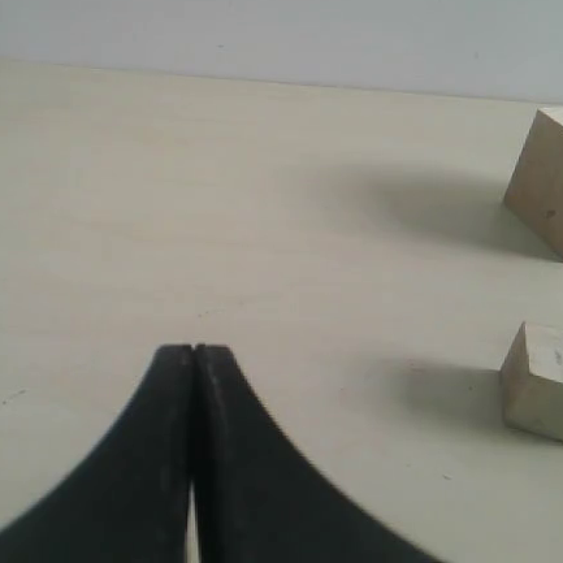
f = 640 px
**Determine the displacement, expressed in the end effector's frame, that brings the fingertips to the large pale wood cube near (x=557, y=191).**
right 24.7 centimetres, down 6.4 centimetres, forward 31.9 centimetres

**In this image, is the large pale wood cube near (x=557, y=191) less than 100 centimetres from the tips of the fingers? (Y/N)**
Y

